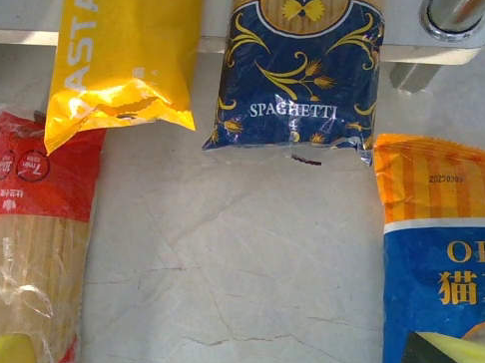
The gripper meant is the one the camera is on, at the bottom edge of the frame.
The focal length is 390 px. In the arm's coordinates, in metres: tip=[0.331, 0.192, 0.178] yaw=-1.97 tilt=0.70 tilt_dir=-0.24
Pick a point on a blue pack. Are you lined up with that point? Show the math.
Blue pack: at (296, 76)
Spot straight below the gripper: (252, 320)
Gap right in the image ≈ 0.028 m
Gap up in the image ≈ 0.113 m
Image right, in the arm's axes = (cos(yaw), sin(yaw)) = (cos(-1.97), sin(-1.97)) = (-0.389, -0.921)
Image up, in the arm's axes = (-sin(yaw), cos(yaw)) = (0.921, -0.389)
Move = gap right × image right + gap up × image up = 0.028 × (-0.389, -0.921) + 0.113 × (0.921, -0.389) = (0.093, -0.070) m
Target = tip + move = (0.331, 0.192) + (0.093, -0.070) = (0.424, 0.122) m
Length of the move = √(0.093² + (-0.070)²) = 0.116 m
Lined up (within 0.02 m)? 0.116 ≥ 0.02, so no
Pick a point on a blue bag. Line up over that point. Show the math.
Blue bag: at (457, 296)
Spot straight below the gripper: (252, 320)
Gap right in the image ≈ 0.102 m
Gap up in the image ≈ 0.014 m
Image right, in the arm's axes = (cos(yaw), sin(yaw)) = (cos(-1.97), sin(-1.97)) = (-0.389, -0.921)
Image up, in the arm's axes = (-sin(yaw), cos(yaw)) = (0.921, -0.389)
Move = gap right × image right + gap up × image up = 0.102 × (-0.389, -0.921) + 0.014 × (0.921, -0.389) = (-0.027, -0.099) m
Target = tip + move = (0.331, 0.192) + (-0.027, -0.099) = (0.304, 0.093) m
Length of the move = √((-0.027)² + (-0.099)²) = 0.103 m
Lined up to begin with (within 0.02 m)? 0.103 ≥ 0.02, so no
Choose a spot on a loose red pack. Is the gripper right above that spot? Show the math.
Loose red pack: at (28, 265)
Spot straight below the gripper: (252, 320)
Gap right in the image ≈ -0.140 m
Gap up in the image ≈ 0.034 m
Image right, in the arm's axes = (cos(yaw), sin(yaw)) = (cos(-1.97), sin(-1.97)) = (-0.389, -0.921)
Image up, in the arm's axes = (-sin(yaw), cos(yaw)) = (0.921, -0.389)
Move = gap right × image right + gap up × image up = -0.140 × (-0.389, -0.921) + 0.034 × (0.921, -0.389) = (0.086, 0.116) m
Target = tip + move = (0.331, 0.192) + (0.086, 0.116) = (0.417, 0.308) m
Length of the move = √(0.086² + 0.116²) = 0.144 m
Lined up (within 0.02 m)? 0.144 ≥ 0.02, so no
